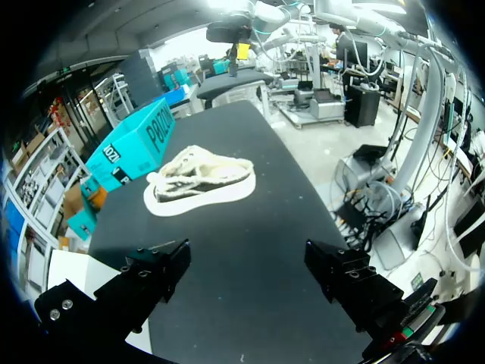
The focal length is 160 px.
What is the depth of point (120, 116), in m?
2.842
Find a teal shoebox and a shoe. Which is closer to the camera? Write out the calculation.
Teal shoebox: at (132, 151), depth ≈ 39.4 cm
Shoe: at (199, 178), depth ≈ 26.2 cm
Depths: 26.2 < 39.4
Closer to the camera: shoe
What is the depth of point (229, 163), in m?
0.337
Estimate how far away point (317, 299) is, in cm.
17.4
